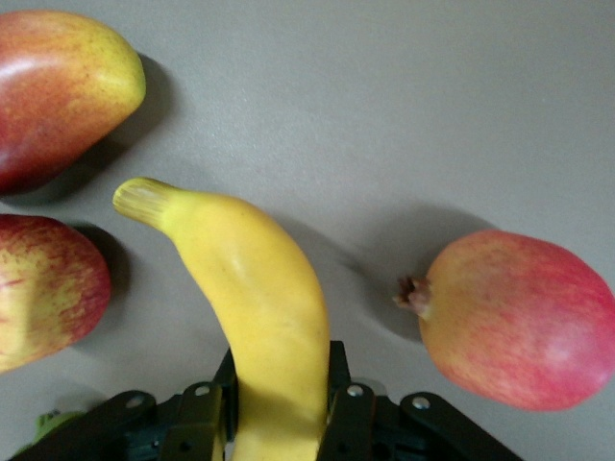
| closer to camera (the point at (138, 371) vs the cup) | Not in view |
| the apple located at (43, 293) / the point at (579, 217) distance | 258 mm |
| the small crown depth (from camera) | 159 mm |
| red-and-yellow mango-like fruit (x, y) | (58, 86) |
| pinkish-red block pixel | Not visible |
| which farther the point at (170, 90) or the banana located at (260, 289) | The point at (170, 90) |
